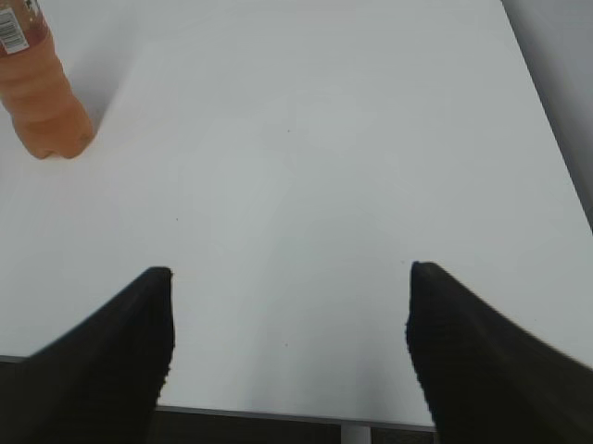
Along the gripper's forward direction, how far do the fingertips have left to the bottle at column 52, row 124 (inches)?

11.7 in

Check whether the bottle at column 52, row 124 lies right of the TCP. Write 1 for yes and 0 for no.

0

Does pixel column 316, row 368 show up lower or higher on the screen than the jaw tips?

lower

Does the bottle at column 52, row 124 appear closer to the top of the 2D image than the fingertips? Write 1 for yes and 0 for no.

1

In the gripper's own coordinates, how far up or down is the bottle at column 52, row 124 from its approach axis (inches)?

1.1 in down

